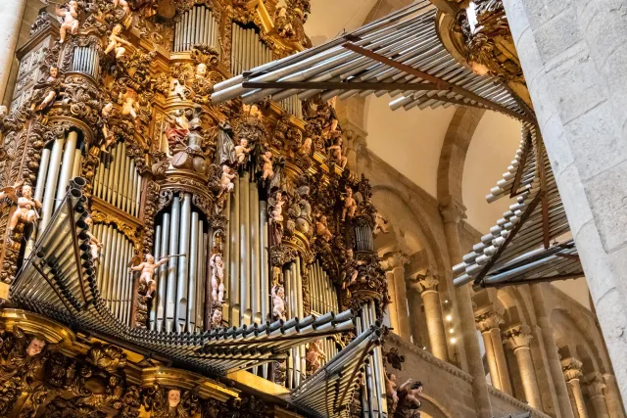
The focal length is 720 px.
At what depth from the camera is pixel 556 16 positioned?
3.77 meters

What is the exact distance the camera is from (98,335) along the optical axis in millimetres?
7637

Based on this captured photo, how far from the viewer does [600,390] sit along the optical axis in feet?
79.7

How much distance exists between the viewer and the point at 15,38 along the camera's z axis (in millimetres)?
10797

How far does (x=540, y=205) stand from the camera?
917 centimetres

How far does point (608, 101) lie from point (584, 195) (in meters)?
0.46

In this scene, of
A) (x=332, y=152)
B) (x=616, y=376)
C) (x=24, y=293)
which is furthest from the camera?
(x=332, y=152)

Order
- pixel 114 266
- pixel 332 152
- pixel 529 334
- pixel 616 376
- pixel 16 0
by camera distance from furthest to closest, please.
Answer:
pixel 529 334 > pixel 332 152 > pixel 16 0 > pixel 114 266 > pixel 616 376

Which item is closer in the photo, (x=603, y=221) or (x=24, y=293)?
(x=603, y=221)

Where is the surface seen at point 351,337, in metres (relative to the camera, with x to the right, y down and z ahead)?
(0.62, 2.11, 11.78)

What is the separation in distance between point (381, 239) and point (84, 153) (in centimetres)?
1074

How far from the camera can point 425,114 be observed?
2117 cm

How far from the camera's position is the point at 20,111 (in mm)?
9320

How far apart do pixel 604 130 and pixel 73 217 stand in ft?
16.2

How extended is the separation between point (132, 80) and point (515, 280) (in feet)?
20.6

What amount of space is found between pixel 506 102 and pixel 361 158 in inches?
424

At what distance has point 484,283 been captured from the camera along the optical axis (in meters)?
9.82

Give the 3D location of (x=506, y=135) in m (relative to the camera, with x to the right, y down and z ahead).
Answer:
(6.30, -2.39, 23.34)

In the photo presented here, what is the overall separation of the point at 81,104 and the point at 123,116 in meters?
0.96

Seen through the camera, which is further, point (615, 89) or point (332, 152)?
point (332, 152)

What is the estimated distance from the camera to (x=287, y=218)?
463 inches

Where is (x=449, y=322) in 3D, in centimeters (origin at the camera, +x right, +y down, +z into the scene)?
(345, 289, 1822)

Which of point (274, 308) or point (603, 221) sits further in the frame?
point (274, 308)
